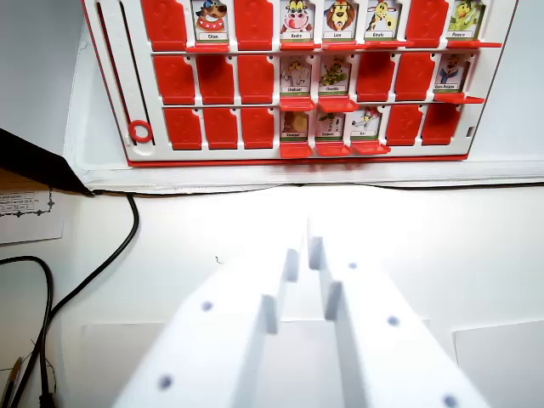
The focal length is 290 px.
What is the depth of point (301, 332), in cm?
24.4
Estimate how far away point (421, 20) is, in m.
0.215
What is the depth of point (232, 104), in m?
0.240
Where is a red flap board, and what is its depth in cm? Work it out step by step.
Location: (163, 14)
Endpoints: (146, 25), (184, 25)
Size in pixels = 184 − 146 = 38 px
Actual size ≈ 2.7 cm
Depth = focal length × actual size ÷ size in pixels = 290 × 2.7 ÷ 38 = 20.6 cm
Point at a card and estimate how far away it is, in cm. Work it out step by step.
Location: (380, 29)
Endpoints: (366, 19), (397, 21)
Size in pixels = √((397 − 366)² + (21 − 19)²) = 31 px
Actual size ≈ 2.3 cm
Depth = focal length × actual size ÷ size in pixels = 290 × 2.3 ÷ 31 = 21.5 cm
